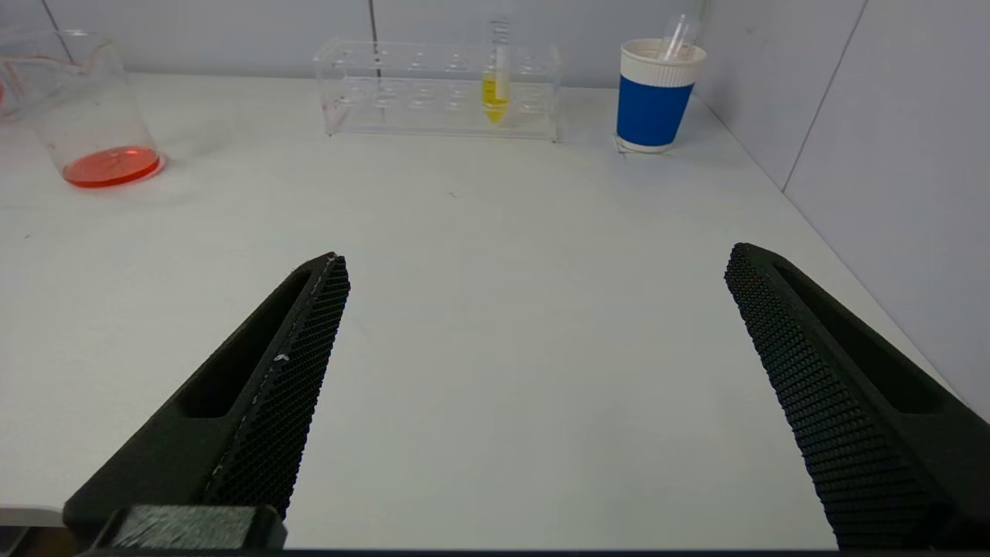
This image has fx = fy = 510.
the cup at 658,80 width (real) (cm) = 6
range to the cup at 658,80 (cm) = 45
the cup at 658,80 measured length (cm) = 11
